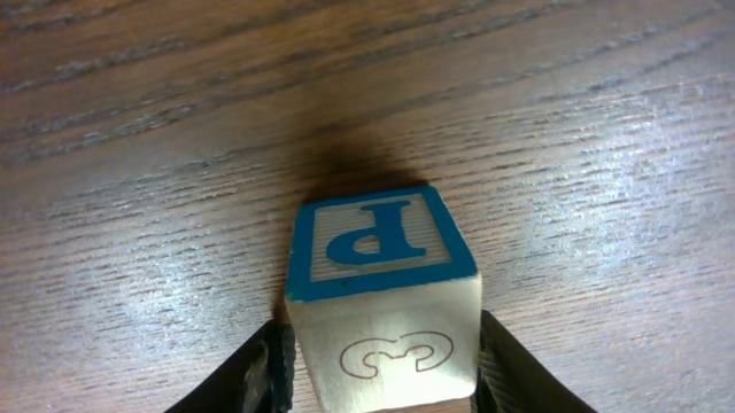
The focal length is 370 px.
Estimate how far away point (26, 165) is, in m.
0.07
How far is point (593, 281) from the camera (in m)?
0.10
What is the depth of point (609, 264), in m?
0.10
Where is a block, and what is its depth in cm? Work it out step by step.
Pixel: (384, 286)
Endpoints: (290, 314), (480, 287)
Size in pixels = √((480 − 290)² + (314 − 287)²) = 192 px
Physical size ≈ 3.1 cm
Distance from the camera = focal length × physical size / size in pixels = 370 × 3.1 / 192 = 6.0 cm
